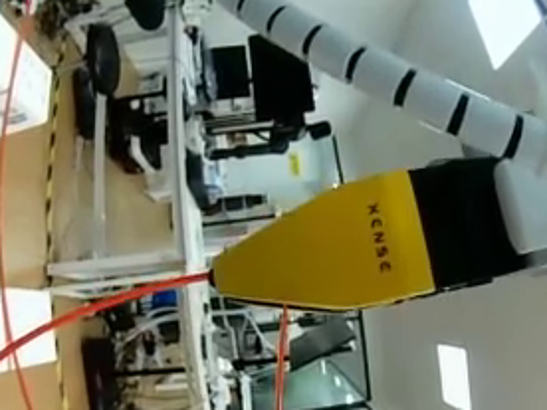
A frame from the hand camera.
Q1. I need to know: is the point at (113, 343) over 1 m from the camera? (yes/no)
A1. Yes.

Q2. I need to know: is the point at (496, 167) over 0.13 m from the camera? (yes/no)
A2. No.

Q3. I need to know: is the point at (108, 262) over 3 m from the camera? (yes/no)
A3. No.

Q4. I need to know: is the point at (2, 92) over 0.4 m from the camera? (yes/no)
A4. No.

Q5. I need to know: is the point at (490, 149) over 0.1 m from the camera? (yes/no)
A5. No.

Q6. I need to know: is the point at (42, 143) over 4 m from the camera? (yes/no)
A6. No.

